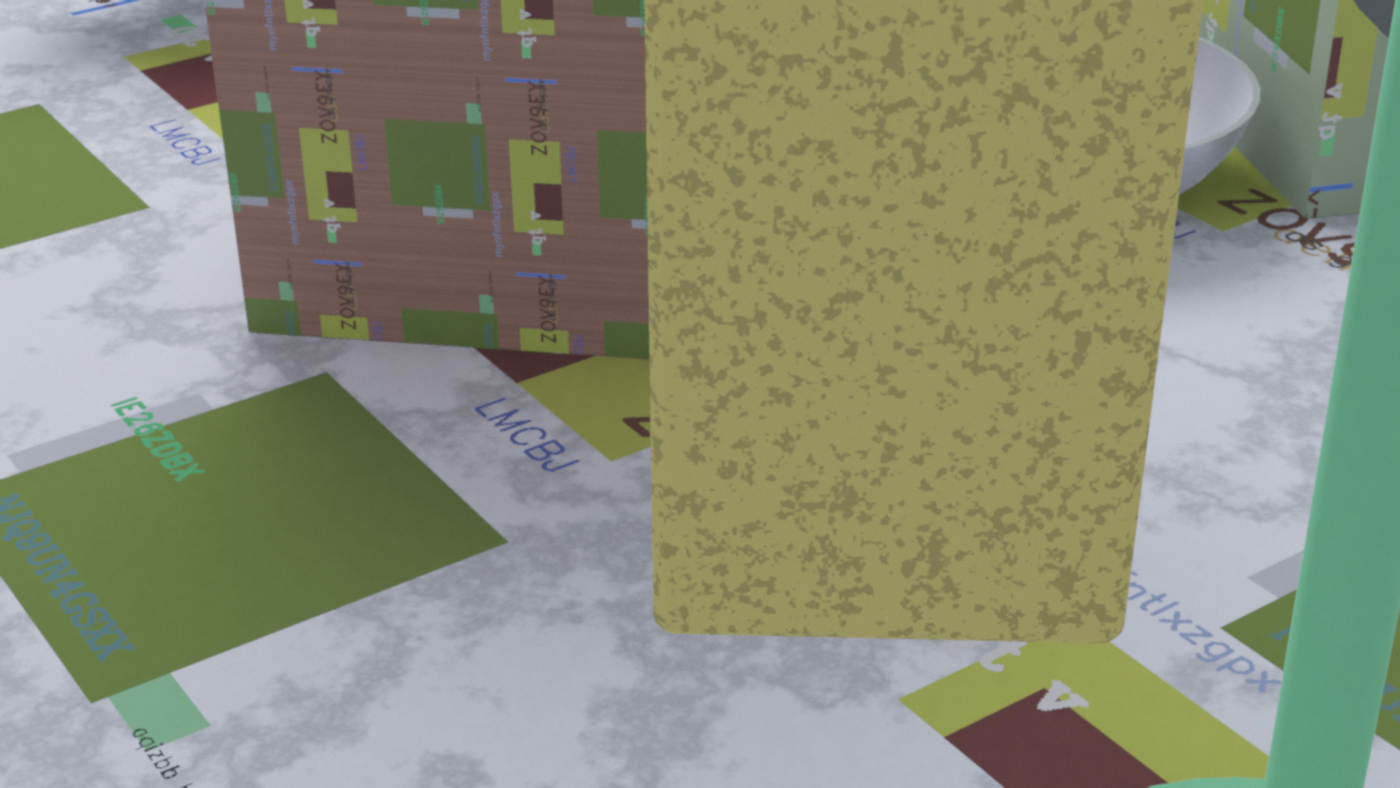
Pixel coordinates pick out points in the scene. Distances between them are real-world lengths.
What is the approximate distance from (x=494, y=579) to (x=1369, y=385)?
328 mm

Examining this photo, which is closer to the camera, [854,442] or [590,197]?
[854,442]

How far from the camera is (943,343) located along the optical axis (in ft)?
0.982

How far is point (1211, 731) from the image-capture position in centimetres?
63.0

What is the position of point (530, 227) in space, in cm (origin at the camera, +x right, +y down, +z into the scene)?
(-6.1, -6.0, 78.9)

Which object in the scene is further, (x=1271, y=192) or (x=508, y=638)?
(x=1271, y=192)

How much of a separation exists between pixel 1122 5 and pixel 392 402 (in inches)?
21.32

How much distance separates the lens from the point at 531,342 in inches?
32.04

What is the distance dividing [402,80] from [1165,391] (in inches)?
11.56

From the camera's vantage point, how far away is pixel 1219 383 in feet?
2.604

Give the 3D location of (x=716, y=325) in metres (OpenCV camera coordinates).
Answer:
(0.002, -0.009, 0.299)

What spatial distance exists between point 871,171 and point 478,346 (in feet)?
1.779

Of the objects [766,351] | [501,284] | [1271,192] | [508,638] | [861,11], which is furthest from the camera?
[1271,192]

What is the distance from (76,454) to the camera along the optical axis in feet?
2.490

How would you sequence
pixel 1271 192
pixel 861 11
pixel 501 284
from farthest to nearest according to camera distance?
pixel 1271 192 > pixel 501 284 > pixel 861 11

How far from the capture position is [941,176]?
286mm

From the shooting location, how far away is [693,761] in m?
0.620

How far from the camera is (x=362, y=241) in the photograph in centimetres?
80.2

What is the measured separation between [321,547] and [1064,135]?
0.468m

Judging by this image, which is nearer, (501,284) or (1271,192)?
(501,284)

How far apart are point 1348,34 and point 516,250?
13.43 inches

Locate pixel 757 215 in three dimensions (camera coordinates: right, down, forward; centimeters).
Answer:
(0.8, -2.4, 29.0)

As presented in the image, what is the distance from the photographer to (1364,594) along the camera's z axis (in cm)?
46.7
